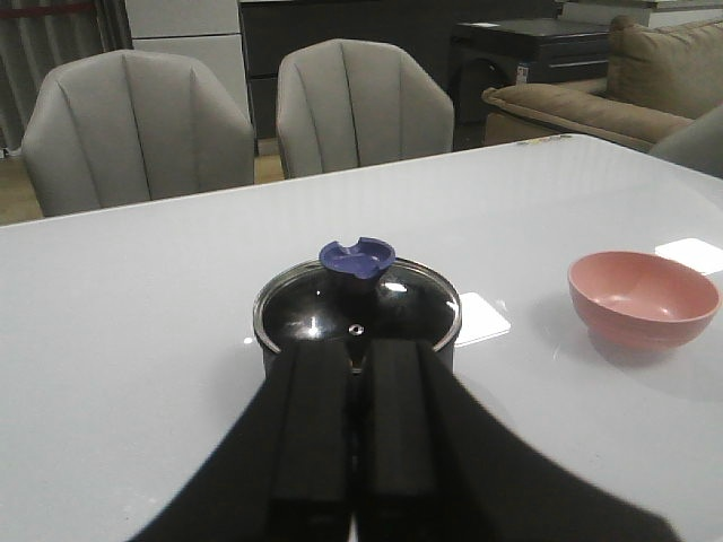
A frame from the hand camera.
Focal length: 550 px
**How far away from the viewer does the spot at <573, 73> sit, in cm?**
208.0 cm

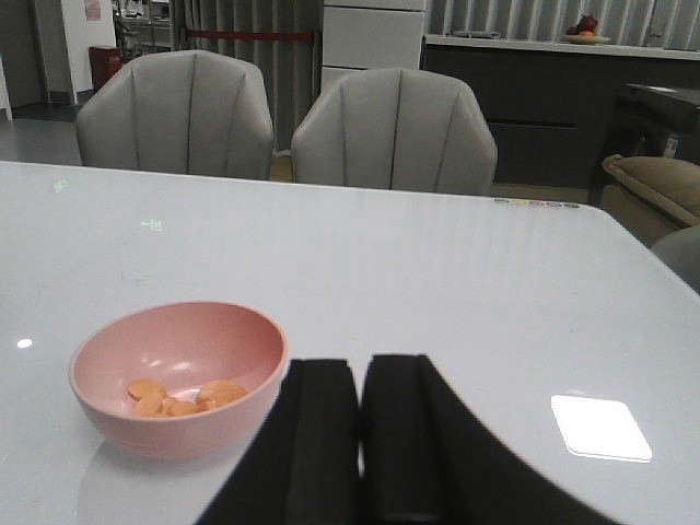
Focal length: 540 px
**How far away from the viewer does the spot at <42, 345> sit, in cm?**
44.7 cm

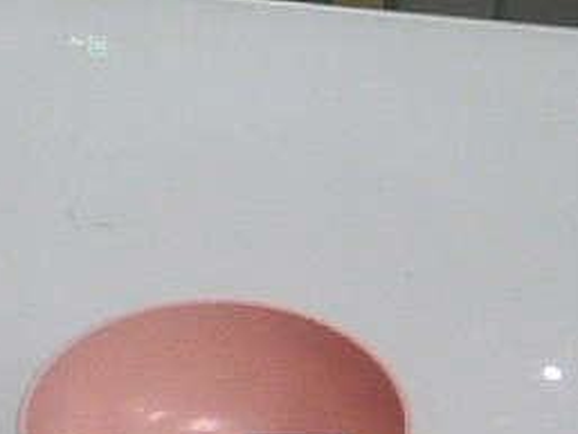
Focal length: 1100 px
**How far away from the viewer does the spot at <48, 219> sit, in cm?**
60.0 cm

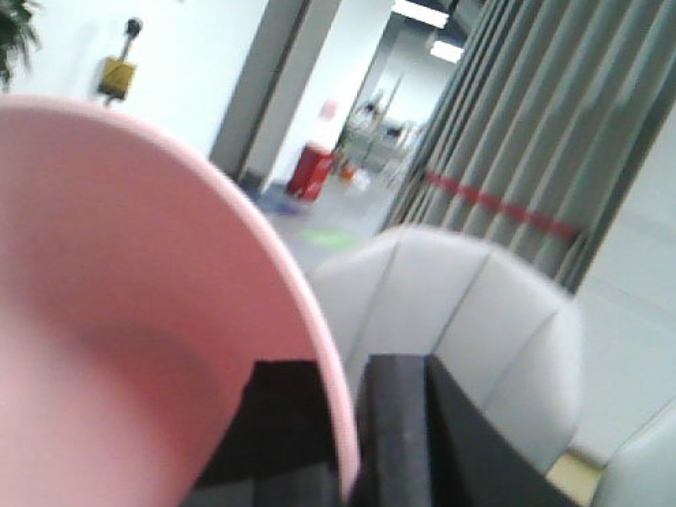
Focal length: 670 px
**How far away from the viewer does the spot at <79, 161> sit, in cm?**
12.4 cm

